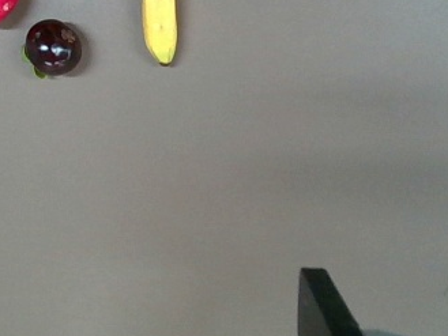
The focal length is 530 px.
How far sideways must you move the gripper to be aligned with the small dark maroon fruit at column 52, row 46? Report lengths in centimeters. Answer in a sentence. The left/right gap between the gripper fingers and the small dark maroon fruit at column 52, row 46 measures 11.9 cm to the left.
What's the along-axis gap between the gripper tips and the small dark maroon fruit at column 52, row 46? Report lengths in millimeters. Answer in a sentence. The forward distance from the fingertips along the gripper's pointing direction to the small dark maroon fruit at column 52, row 46 is 396 mm.
